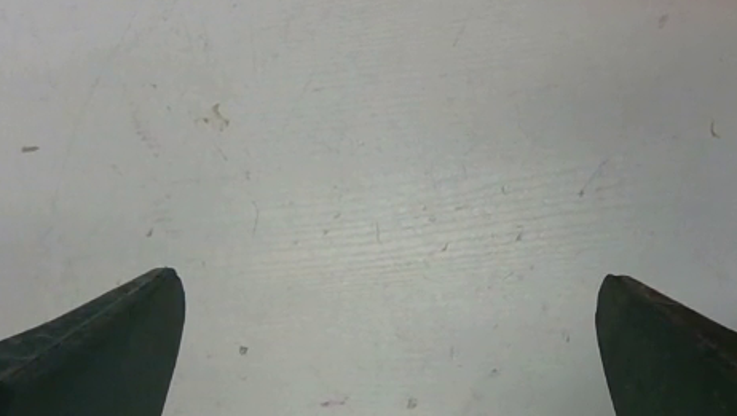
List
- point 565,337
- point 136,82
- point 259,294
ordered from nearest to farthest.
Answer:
point 565,337 < point 259,294 < point 136,82

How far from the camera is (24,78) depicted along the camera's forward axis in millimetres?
433

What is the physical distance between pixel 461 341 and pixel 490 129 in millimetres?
105

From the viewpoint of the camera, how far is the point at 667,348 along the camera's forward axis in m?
0.11

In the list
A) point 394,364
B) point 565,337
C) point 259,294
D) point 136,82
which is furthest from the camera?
point 136,82

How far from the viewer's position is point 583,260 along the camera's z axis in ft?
1.06

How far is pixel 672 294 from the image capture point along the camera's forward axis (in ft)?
1.01

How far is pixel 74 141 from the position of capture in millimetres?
416

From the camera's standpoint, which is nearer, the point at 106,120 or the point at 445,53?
the point at 445,53

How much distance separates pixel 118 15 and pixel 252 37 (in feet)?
0.30

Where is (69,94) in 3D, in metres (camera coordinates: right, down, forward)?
(-0.178, -0.068, 0.421)

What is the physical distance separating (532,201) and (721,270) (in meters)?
0.09

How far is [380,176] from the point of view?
1.172 ft

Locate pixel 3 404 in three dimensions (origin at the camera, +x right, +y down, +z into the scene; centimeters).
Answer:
(-4.3, 2.3, 8.4)

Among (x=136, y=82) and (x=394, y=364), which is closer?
(x=394, y=364)

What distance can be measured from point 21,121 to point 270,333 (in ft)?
0.69

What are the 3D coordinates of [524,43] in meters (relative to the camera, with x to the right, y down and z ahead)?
(0.078, -0.082, 0.342)

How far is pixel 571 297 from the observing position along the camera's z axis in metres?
0.32

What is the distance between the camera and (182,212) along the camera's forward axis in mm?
389

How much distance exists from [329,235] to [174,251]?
91mm

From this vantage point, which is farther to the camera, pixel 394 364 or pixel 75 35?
pixel 75 35

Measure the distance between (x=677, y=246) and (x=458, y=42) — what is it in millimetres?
146

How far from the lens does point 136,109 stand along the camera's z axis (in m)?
0.41
